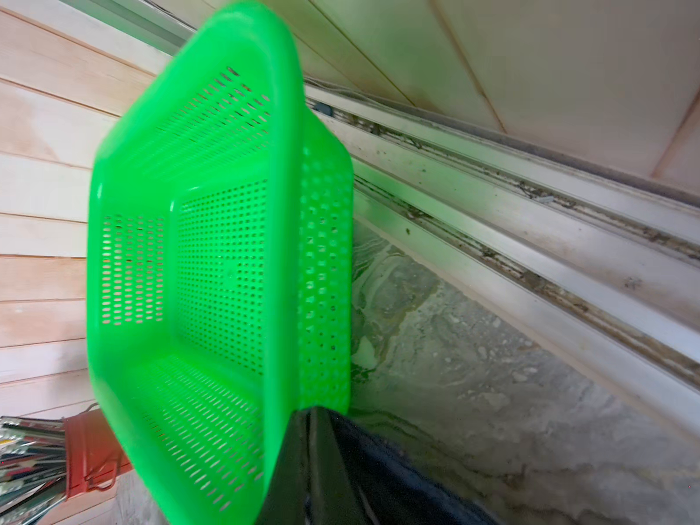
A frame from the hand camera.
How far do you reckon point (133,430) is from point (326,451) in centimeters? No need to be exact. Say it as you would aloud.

Twenty-five centimetres.

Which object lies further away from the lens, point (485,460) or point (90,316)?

Point (90,316).

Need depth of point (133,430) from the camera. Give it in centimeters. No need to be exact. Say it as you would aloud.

Twenty-three centimetres.

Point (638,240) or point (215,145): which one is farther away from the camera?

Point (215,145).

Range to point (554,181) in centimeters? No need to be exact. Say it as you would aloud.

Eighteen centimetres.

